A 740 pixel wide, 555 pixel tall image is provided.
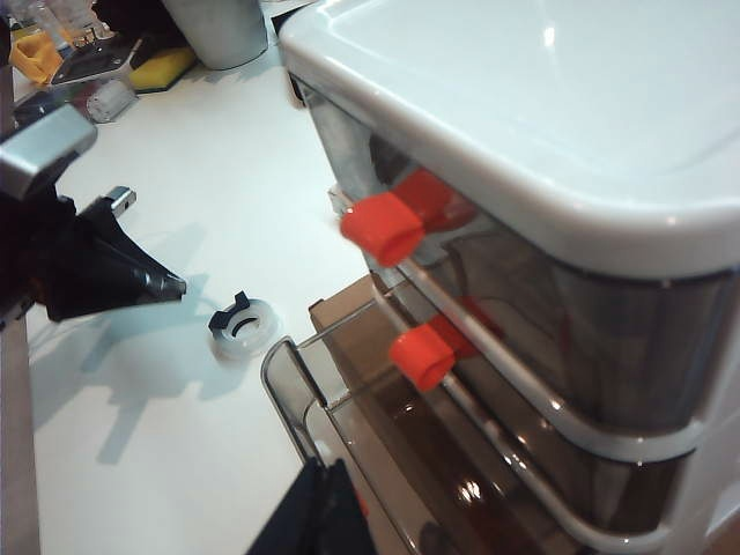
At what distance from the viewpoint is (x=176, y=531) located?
0.314 metres

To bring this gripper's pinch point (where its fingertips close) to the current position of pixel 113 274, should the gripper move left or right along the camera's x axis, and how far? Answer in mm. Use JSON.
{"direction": "left", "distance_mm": 165}

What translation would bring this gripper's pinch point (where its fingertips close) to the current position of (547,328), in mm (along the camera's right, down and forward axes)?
(40, -28, -1)

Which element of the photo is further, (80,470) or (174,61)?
(174,61)

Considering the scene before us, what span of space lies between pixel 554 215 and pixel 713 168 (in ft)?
0.061

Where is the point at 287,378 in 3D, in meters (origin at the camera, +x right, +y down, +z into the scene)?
(-0.037, 0.042, 0.216)

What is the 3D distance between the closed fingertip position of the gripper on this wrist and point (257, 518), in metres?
0.242

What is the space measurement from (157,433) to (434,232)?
324 mm

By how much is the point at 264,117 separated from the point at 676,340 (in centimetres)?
68.0

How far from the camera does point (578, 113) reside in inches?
3.09

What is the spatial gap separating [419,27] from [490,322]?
0.222 feet

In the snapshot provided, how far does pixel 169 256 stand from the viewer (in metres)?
0.518

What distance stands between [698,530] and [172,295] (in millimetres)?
335

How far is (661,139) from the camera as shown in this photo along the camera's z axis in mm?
69

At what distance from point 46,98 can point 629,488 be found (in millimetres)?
1015

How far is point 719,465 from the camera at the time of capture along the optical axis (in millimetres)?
114

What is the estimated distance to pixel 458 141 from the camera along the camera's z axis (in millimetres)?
83

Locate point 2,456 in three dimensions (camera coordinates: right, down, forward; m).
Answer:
(-0.278, 0.134, 0.391)

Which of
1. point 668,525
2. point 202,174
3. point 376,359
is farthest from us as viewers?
point 202,174

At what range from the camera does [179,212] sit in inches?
22.58

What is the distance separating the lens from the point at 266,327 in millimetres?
410

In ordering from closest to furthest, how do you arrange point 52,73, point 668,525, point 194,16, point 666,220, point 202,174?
point 666,220 < point 668,525 < point 202,174 < point 194,16 < point 52,73

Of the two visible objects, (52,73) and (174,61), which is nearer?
(174,61)

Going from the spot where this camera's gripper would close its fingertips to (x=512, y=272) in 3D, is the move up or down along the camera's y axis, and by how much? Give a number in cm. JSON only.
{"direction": "up", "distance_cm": 3.8}

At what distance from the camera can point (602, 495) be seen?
0.383 feet

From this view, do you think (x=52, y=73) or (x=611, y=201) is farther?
(x=52, y=73)

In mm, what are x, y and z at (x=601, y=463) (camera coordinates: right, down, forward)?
(45, 37, 105)
